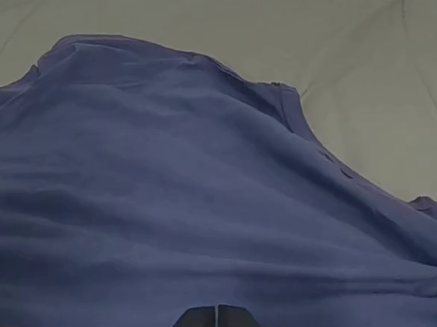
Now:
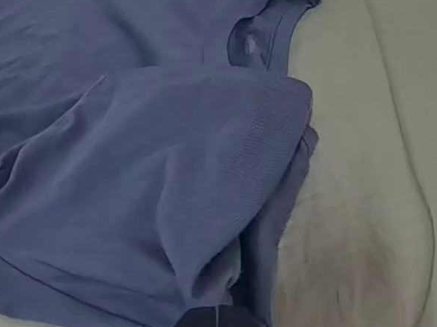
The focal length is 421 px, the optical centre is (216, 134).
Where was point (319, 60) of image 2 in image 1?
[420, 183]
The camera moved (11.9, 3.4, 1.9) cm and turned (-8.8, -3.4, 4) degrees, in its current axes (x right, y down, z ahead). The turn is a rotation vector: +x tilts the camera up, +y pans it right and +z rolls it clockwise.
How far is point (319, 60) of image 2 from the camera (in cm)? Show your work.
Same point in image 1: (420, 183)
Lens distortion: too large to triangulate
Depth by eye ≈ 30.7 cm
